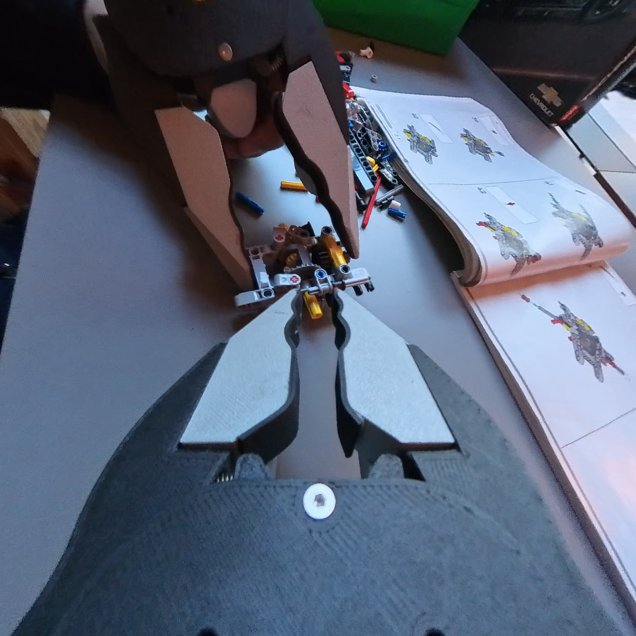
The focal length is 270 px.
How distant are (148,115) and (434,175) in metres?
0.23

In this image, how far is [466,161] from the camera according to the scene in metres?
0.28

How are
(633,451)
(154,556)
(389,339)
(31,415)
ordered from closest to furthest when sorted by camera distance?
(154,556) → (389,339) → (31,415) → (633,451)

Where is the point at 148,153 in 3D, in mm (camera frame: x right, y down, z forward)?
(-78, -76, 123)

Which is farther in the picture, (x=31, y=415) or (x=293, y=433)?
(x=31, y=415)

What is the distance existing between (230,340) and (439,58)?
0.53 m

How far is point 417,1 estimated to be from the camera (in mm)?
334

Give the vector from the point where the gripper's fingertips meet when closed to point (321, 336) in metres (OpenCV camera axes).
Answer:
(0.002, 0.026, 0.021)

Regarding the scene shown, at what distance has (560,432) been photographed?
179 millimetres

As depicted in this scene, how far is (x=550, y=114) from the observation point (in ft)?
1.22

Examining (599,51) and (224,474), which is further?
(599,51)

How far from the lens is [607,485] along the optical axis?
0.564ft

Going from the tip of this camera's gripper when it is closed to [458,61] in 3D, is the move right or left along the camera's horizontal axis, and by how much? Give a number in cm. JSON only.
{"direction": "right", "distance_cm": 21.1}

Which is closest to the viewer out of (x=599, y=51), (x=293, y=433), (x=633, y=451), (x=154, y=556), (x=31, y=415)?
(x=154, y=556)

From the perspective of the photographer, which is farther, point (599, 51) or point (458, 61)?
point (458, 61)

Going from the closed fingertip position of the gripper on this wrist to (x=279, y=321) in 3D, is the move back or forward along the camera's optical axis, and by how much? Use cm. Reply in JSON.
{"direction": "back", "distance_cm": 4.6}

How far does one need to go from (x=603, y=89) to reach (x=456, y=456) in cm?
56.1

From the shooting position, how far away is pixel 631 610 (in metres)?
0.15

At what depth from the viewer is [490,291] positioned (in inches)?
8.63

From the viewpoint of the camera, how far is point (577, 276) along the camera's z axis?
0.25 m

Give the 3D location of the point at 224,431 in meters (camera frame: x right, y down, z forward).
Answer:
(-0.023, 0.028, 0.066)

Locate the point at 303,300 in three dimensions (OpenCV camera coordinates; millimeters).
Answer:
(-10, -11, 175)

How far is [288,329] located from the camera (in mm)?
104

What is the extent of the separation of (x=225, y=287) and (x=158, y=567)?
0.15 meters

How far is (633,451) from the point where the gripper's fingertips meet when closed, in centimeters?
24.8

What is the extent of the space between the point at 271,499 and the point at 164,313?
0.459 feet

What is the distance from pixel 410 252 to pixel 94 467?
0.787ft
